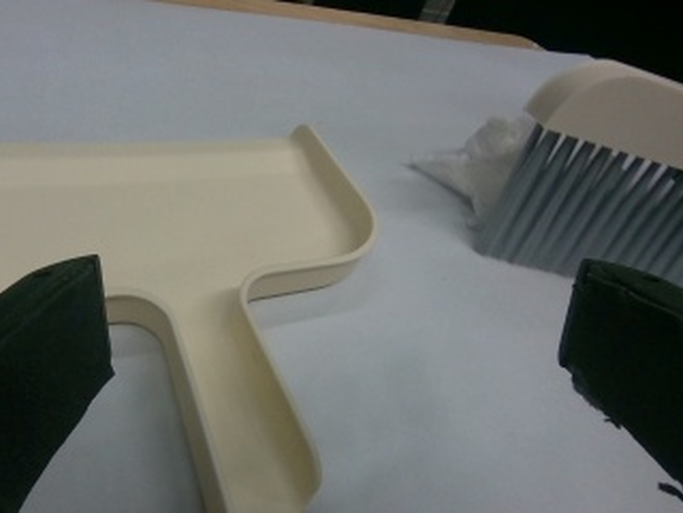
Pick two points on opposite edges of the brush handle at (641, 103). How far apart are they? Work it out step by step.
Real span: about 3.2 cm
Opposite edges: (627, 153), (650, 73)
Span in the image = sqrt((650 - 627)^2 + (153 - 73)^2) = 83 px
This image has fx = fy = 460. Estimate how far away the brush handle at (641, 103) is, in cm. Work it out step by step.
Distance from the camera = focal length * real span / span in the image = 460 * 3.2 / 83 = 17.7 cm
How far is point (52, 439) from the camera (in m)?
0.073
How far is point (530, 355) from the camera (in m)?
0.192
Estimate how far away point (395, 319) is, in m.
0.186
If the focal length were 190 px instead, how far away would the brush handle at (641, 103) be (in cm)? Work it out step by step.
Distance from the camera = focal length * real span / span in the image = 190 * 3.2 / 83 = 7.3 cm
